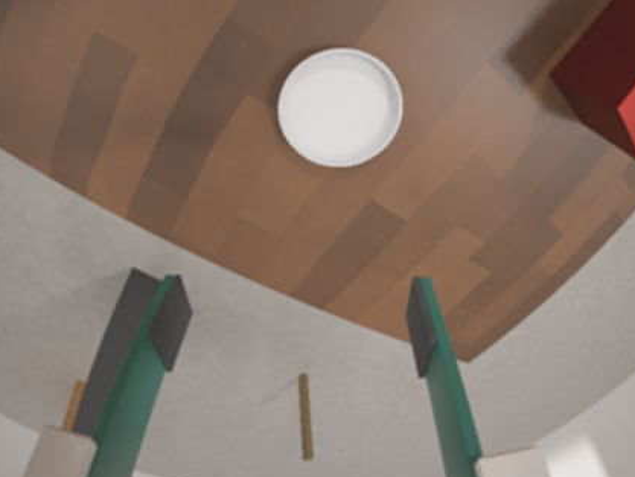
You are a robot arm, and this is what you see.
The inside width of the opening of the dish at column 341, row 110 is 6cm.
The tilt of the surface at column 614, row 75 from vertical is 0°.
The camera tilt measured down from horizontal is 53°.
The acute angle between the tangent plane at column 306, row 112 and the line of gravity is 90°.
